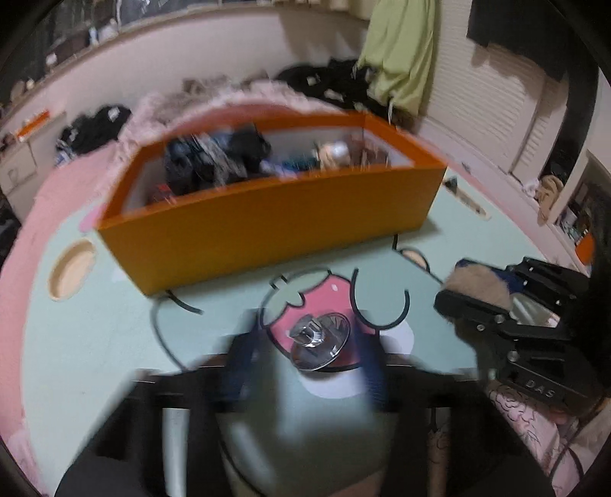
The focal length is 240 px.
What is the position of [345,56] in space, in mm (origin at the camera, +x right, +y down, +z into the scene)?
(209, -1039, 880)

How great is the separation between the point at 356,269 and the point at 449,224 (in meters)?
0.123

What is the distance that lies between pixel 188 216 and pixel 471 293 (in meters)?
0.176

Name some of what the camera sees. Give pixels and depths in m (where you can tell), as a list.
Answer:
- knob [319,340]: 0.125 m
- mint table mat [95,344]
- orange box [267,228]: 0.140 m

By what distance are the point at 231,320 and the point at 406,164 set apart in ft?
0.645

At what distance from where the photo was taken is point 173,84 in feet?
2.692

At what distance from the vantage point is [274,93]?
792mm

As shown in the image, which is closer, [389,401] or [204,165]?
[389,401]

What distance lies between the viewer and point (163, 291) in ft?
0.490

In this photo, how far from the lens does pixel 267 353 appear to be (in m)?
0.128

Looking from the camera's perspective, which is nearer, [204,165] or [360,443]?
[360,443]

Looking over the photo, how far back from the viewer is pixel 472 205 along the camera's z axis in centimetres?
23.2

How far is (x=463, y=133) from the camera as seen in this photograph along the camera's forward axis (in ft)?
2.275

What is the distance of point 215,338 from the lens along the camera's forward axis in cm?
13.2

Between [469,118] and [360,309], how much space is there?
0.971 meters

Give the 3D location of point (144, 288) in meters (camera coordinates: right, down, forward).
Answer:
(-0.114, 0.022, 0.138)

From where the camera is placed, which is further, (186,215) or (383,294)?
(383,294)

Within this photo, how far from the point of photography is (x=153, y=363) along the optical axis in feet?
0.381
